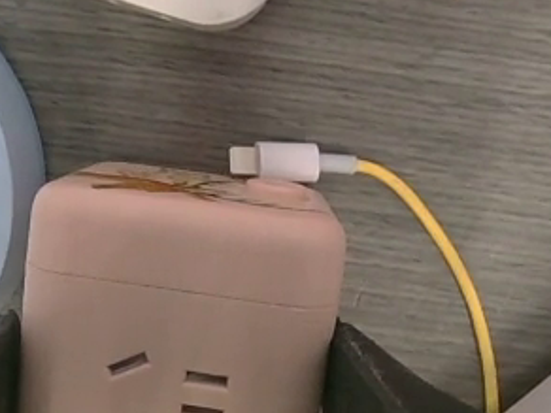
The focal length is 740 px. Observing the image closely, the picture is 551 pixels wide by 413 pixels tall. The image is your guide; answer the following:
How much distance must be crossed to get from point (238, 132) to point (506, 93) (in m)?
0.062

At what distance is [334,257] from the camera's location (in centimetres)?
13.1

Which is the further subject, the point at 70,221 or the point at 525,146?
the point at 525,146

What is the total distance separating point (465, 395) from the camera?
18.8cm

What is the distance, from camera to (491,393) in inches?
7.36

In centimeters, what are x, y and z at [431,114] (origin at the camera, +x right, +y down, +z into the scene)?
(3.6, -2.1, 17.9)

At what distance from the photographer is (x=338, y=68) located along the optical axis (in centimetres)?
17.7

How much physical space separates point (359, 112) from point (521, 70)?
0.038m

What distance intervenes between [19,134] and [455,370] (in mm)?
119

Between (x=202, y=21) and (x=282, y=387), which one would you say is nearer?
(x=282, y=387)

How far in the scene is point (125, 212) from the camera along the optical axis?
4.95 inches

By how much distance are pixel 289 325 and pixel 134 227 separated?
0.104ft

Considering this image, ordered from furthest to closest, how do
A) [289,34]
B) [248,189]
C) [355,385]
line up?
[289,34] → [248,189] → [355,385]

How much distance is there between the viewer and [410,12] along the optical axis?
0.578 feet

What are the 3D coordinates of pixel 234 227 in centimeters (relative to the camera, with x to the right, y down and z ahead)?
(-0.7, 0.4, 12.7)

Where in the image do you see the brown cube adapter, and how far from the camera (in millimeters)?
(185, 274), 126 millimeters

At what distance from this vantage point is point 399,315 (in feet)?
0.608

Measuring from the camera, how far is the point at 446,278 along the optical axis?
0.184m
